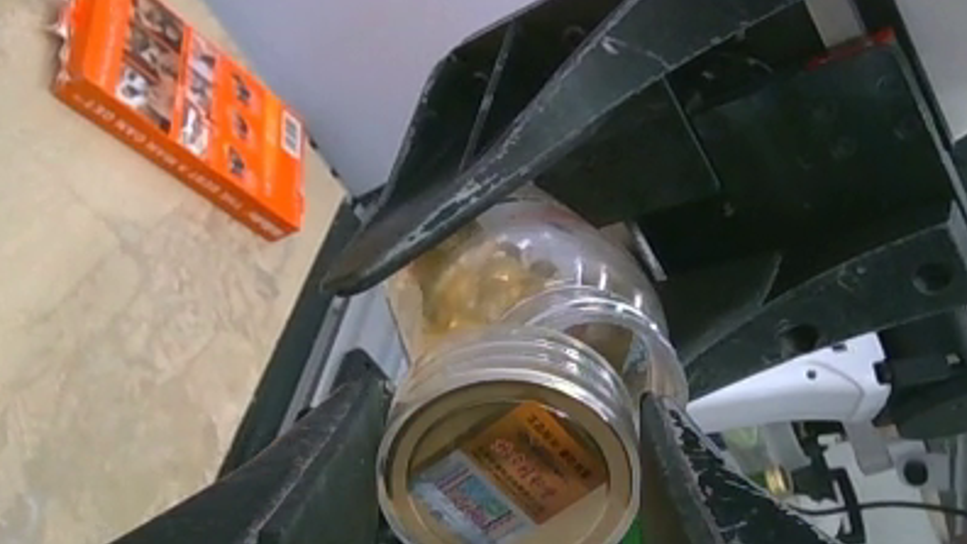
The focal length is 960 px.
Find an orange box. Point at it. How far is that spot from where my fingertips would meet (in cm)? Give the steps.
Where the fingertips would meet: at (507, 406), depth: about 14.8 cm
Orange box: at (140, 71), depth: about 53.8 cm
Forward = object depth - fingertip depth = 53.8 - 14.8 = 39.0 cm
Right of the fingertips: about -23.1 cm
Down from the fingertips: about -12.5 cm
Straight-line distance = sqrt(forward^2 + right^2 + down^2) = sqrt(39.0^2 + (-23.1)^2 + (-12.5)^2) = 47.0 cm
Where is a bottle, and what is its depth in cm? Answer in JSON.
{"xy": [531, 320], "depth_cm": 15.5}
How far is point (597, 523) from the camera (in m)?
0.14
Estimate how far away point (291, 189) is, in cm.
63.6
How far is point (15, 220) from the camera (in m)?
0.45
